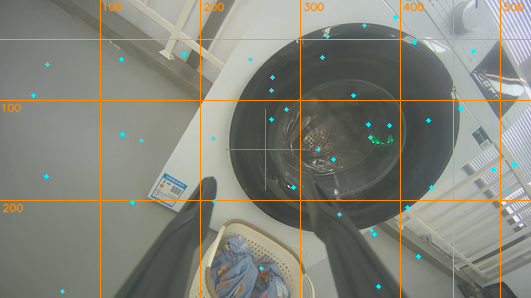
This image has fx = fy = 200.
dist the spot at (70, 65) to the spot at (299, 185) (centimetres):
95
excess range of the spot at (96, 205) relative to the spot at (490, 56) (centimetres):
12
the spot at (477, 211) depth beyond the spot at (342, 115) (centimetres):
94
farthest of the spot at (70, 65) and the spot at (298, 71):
spot at (70, 65)
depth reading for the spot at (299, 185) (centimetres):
53
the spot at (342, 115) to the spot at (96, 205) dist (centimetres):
62
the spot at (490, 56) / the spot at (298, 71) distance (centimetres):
38
